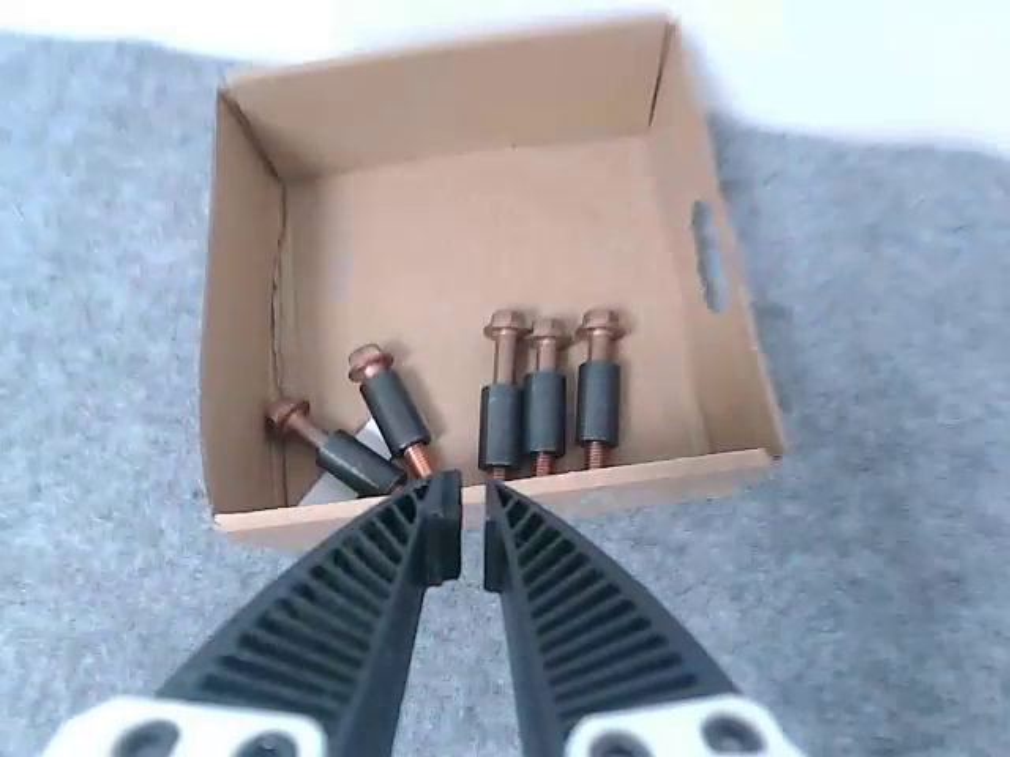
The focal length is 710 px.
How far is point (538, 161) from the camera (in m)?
0.349
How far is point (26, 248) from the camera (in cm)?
34.7
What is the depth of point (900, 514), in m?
0.291
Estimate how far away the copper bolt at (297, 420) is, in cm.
29.9
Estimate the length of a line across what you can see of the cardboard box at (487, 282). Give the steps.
True span ≈ 19.9 cm
Edge pixels: (203, 324), (733, 246)
Span in the image = √((733 − 203)² + (324 − 246)²) = 536 px
